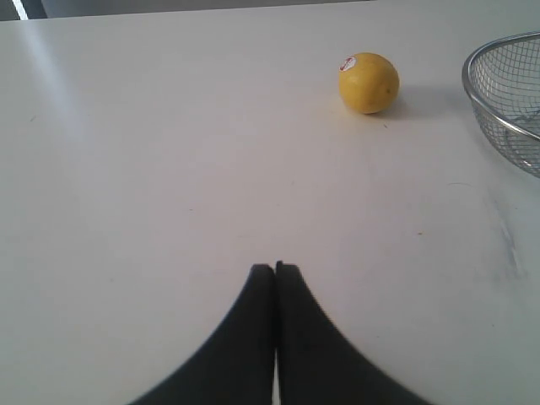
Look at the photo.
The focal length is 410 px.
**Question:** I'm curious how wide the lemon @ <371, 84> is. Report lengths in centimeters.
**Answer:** 5.6 centimeters.

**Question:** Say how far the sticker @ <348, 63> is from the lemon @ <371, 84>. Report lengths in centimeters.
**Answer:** 3.5 centimeters.

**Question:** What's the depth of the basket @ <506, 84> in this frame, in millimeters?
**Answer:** 400 millimeters.

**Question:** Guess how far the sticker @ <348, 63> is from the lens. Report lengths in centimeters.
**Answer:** 39.9 centimeters.

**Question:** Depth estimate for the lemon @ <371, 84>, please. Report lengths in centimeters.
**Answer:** 38.2 centimeters.

